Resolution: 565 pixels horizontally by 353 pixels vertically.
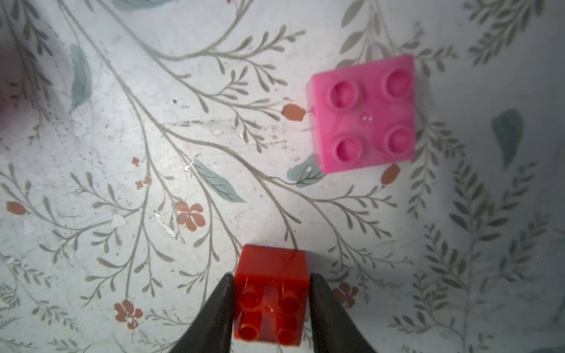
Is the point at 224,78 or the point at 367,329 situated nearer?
the point at 224,78

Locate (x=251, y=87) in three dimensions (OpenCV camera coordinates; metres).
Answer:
(-0.009, -0.034, 0.084)

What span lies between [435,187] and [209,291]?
0.409 ft

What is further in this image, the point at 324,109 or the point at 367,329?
the point at 367,329

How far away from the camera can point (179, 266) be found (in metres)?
0.108

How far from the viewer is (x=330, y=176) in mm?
91

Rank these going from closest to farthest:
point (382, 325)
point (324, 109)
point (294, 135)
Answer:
point (324, 109)
point (294, 135)
point (382, 325)

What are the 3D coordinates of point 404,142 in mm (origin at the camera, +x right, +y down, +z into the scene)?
(45, -10, 67)

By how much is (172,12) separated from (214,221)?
86 mm

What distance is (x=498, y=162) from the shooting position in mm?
85

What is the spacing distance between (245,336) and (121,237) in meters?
0.080

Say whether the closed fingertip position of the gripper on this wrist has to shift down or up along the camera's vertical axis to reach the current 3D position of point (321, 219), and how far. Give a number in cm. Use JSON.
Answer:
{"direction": "up", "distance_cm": 2.9}

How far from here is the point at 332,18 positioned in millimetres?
76

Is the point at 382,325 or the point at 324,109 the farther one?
the point at 382,325

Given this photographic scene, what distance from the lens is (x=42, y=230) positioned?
108 millimetres

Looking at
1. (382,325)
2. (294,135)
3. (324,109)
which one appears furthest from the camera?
(382,325)

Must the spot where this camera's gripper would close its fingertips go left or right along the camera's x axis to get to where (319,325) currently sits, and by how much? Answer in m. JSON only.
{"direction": "right", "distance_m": 0.017}

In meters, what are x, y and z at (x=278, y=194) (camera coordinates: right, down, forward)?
(0.002, 0.010, 0.095)

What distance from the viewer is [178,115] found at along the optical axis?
8.8 cm

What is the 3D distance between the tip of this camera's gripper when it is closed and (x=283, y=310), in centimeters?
1.3

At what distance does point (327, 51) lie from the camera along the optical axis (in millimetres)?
79

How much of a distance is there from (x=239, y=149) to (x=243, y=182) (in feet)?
0.048

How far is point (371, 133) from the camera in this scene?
6.8 cm

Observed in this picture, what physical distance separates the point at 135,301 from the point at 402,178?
0.158 meters

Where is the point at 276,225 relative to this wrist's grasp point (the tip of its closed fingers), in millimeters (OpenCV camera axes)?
(1, -26, 4)

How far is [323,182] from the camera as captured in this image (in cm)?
9.2

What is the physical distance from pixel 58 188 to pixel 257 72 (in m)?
0.114
